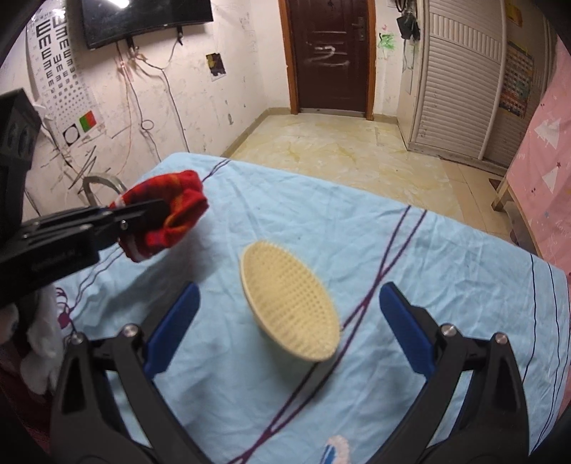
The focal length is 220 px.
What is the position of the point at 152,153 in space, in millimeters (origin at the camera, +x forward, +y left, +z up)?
(971, 735, 385)

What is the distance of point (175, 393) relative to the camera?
0.09 m

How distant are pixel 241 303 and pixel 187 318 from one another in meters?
0.05

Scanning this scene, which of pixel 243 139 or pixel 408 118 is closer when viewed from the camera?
pixel 408 118

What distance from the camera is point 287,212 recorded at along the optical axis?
0.19 meters

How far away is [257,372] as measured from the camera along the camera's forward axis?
107mm

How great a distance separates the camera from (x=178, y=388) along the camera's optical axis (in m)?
0.10

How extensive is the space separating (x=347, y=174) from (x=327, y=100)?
47.35 inches

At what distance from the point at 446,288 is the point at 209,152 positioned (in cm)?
162.9

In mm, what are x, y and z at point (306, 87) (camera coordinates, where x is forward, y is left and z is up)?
(2050, -186, 1492)

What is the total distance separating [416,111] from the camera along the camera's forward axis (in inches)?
53.35

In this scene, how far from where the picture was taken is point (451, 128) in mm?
1318

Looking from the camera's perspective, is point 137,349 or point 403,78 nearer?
point 137,349

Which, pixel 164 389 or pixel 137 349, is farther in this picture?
pixel 164 389

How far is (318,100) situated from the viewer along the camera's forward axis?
7.012 feet

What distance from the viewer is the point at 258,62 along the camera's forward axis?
6.128 feet

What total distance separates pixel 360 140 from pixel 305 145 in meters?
0.50

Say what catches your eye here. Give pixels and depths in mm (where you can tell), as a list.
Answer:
- tiled floor (339, 150): 1667 mm
- pink curtain (542, 171)
- counter (446, 285): 126 mm
- red knitted sock (189, 205): 139 mm
- cream bristled brush (289, 303): 107 mm
